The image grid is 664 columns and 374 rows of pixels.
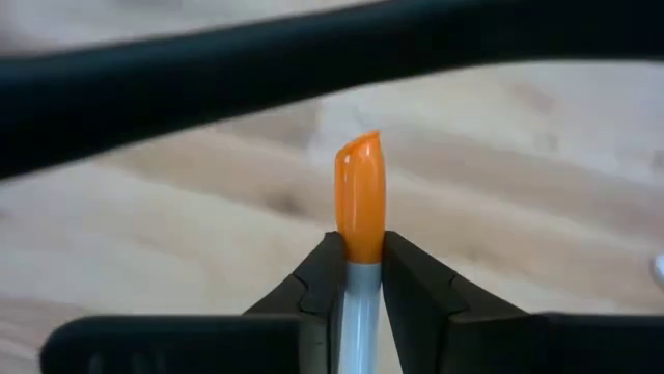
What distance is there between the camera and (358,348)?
0.10m

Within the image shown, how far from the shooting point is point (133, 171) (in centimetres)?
22.8

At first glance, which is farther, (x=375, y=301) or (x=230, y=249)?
(x=230, y=249)

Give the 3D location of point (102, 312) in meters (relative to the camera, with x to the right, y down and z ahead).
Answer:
(-0.152, 0.080, 0.218)

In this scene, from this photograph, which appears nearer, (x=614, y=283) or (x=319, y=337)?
(x=319, y=337)

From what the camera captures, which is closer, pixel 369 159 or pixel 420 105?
pixel 369 159

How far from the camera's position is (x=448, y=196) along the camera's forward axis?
0.738 feet

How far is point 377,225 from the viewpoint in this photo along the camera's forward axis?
97 millimetres

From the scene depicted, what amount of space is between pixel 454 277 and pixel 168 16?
0.866ft

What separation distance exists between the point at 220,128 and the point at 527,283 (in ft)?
0.75

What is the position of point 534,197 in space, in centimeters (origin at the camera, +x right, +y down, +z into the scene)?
(13.5, 0.5, 22.4)

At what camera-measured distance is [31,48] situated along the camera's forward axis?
23.7 centimetres

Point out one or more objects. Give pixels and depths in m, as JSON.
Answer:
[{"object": "orange-capped marker", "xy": [360, 197], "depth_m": 0.095}]

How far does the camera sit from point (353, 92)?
23.3 centimetres

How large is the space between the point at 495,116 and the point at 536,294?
0.397 feet

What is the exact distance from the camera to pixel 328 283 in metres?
0.07

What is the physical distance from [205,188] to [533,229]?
22.1 cm

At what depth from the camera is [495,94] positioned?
0.23 m
